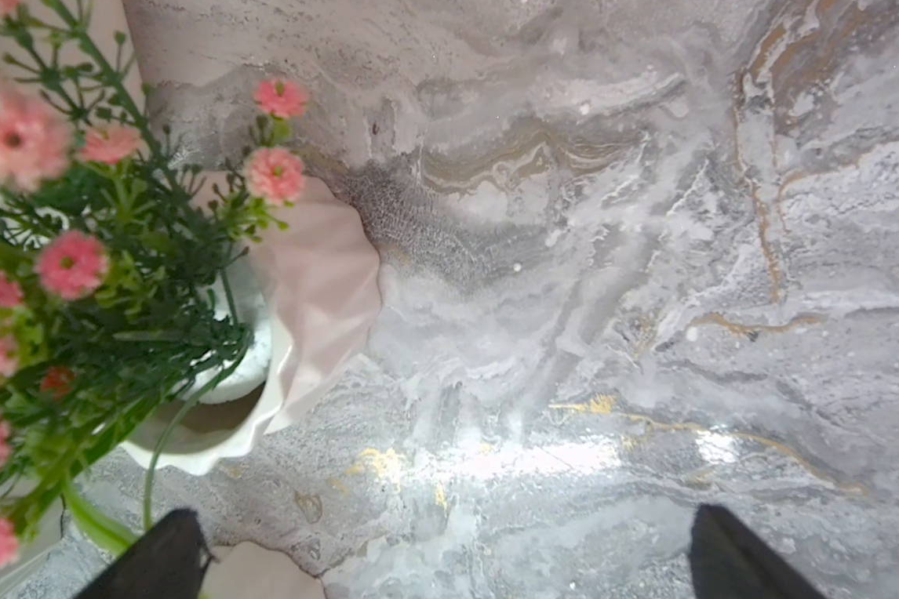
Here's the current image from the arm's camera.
By how much, and which way, is the pink-blossomed pot near <304, 284> off to the side of the gripper? A rough figure will do. Reply in plain English.
43mm to the left or so.

What's the forward offset of the pink-blossomed pot near <304, 284> from the fingertips along the tool axis? A rough figure will do. Reply in plain English.
Roughly 78mm ahead of the tips.

